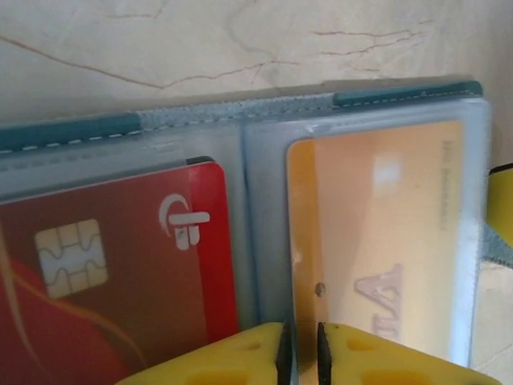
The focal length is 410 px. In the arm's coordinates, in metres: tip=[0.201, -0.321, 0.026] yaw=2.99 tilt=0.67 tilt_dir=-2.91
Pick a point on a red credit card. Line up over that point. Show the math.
Red credit card: at (94, 276)
Going straight down, the gripper lands at: (304, 345)
Offset right in the picture ≈ -0.040 m
Offset up in the picture ≈ 0.028 m
Picture right, in the arm's axes = (cos(yaw), sin(yaw)) = (cos(2.99), sin(2.99)) = (-0.989, 0.151)
Picture up, in the arm's axes = (-sin(yaw), cos(yaw)) = (-0.151, -0.989)
Move = offset right × picture right + offset up × picture up = -0.040 × (-0.989, 0.151) + 0.028 × (-0.151, -0.989) = (0.035, -0.034) m
Target = tip + move = (0.201, -0.321) + (0.035, -0.034) = (0.236, -0.355) m
Length of the move = √(0.035² + (-0.034)²) = 0.049 m
Already lined up (within 0.02 m)? 0.049 ≥ 0.02, so no
